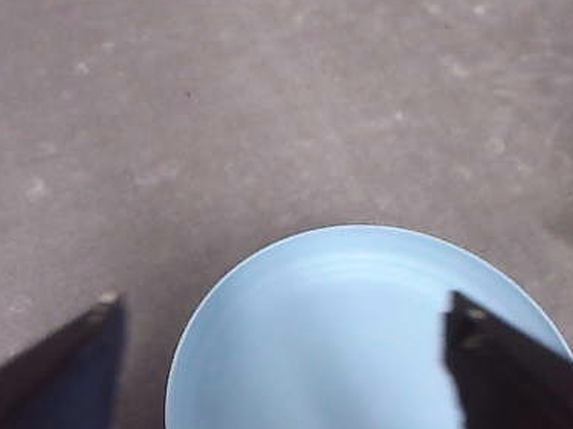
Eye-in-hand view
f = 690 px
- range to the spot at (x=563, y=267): 16.5 in.
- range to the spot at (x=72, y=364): 4.1 in.
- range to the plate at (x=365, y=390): 14.3 in.
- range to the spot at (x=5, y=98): 20.1 in.
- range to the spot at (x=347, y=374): 14.5 in.
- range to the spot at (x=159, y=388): 14.4 in.
